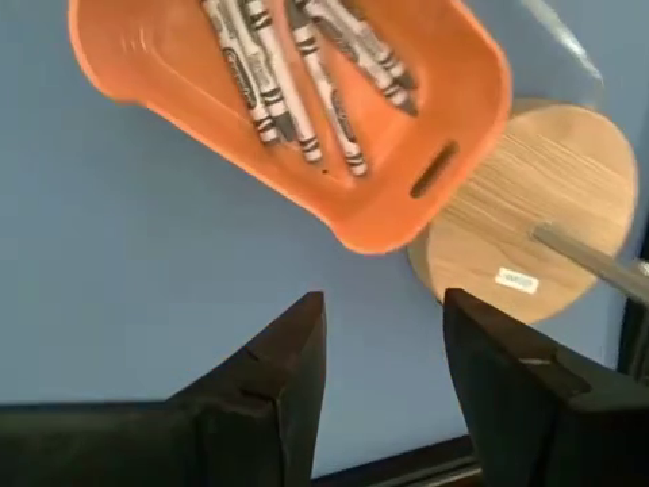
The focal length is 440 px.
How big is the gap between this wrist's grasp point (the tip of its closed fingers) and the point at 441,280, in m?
0.151

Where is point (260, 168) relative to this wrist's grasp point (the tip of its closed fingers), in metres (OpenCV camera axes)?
(-0.044, -0.053, 0.096)

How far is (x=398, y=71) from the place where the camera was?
0.219 m

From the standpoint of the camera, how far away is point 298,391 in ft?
0.238

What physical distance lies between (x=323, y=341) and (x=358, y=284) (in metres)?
0.177

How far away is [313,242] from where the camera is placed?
254 millimetres

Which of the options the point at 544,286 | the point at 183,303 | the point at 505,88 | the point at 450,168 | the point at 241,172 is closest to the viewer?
the point at 505,88

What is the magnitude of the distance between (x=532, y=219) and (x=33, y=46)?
0.256 m

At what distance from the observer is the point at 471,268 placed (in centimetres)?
25.1

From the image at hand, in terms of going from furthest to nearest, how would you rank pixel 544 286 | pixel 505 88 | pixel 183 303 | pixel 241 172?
pixel 544 286 → pixel 183 303 → pixel 241 172 → pixel 505 88

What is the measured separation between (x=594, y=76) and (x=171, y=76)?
236mm

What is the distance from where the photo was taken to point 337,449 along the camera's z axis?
0.324 m

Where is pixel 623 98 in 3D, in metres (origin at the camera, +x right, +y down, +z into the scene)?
(0.186, -0.090, 0.265)

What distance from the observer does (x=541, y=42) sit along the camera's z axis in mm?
238

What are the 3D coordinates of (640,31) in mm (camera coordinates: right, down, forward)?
(185, -124, 249)

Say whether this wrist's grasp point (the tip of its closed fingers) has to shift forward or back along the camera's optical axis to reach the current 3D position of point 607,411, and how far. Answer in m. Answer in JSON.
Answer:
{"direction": "back", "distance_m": 0.059}

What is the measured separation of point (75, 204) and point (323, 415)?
8.05 inches

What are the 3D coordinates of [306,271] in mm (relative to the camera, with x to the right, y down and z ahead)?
(-10, 16, 260)

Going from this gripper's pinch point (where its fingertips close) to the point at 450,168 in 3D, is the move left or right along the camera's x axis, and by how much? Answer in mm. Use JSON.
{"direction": "right", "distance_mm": 44}

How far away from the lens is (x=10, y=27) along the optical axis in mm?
183

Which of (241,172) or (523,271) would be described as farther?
(523,271)

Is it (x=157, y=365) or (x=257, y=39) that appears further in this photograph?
(x=157, y=365)

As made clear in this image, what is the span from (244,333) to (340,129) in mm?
132

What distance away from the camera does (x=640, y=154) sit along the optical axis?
285mm

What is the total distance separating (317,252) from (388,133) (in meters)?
0.078

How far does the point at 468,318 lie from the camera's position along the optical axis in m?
0.087

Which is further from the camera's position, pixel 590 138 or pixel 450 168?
pixel 590 138
